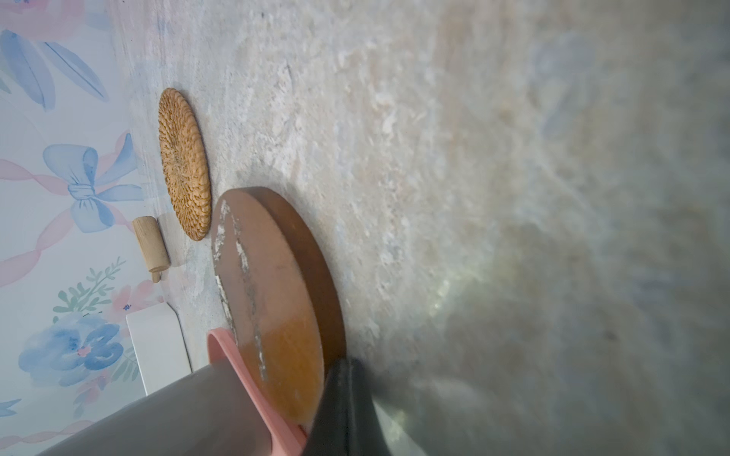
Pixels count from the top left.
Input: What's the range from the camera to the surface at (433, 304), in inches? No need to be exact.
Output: roughly 3 in
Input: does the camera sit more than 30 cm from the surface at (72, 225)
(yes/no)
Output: yes
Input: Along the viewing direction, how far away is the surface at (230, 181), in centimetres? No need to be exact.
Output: roughly 15 cm
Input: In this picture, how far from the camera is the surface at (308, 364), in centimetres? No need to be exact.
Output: roughly 9 cm
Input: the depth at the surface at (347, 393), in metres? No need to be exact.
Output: roughly 0.07 m
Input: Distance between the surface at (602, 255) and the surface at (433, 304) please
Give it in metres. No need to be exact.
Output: roughly 0.03 m
